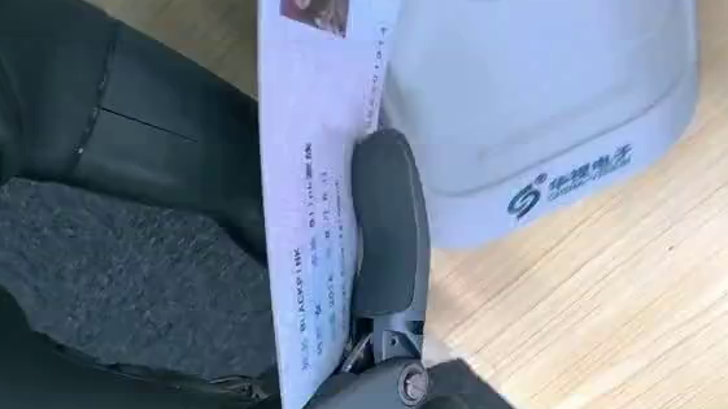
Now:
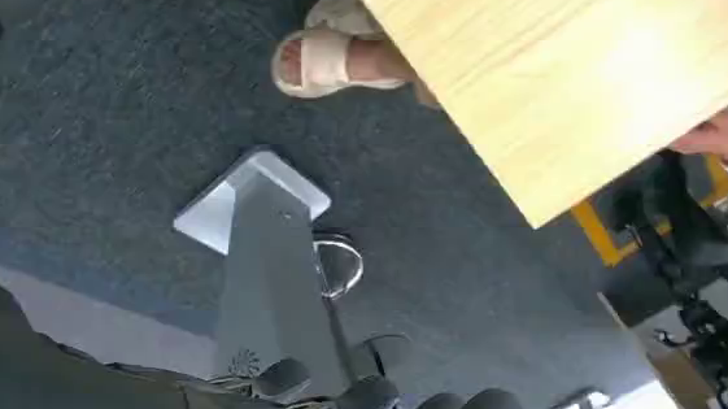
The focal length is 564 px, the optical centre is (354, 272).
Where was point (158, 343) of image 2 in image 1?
out of view
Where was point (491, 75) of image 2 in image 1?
out of view
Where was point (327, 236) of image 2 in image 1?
out of view
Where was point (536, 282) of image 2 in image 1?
out of view
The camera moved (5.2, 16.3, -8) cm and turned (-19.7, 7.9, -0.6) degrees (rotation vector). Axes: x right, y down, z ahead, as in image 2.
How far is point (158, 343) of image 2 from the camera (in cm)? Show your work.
Match in image 1: out of view, so can't triangulate
Depth by eye ≈ 178.0 cm
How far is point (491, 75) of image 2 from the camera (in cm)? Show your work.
Match in image 1: out of view, so can't triangulate
Depth by eye ≈ 43.0 cm
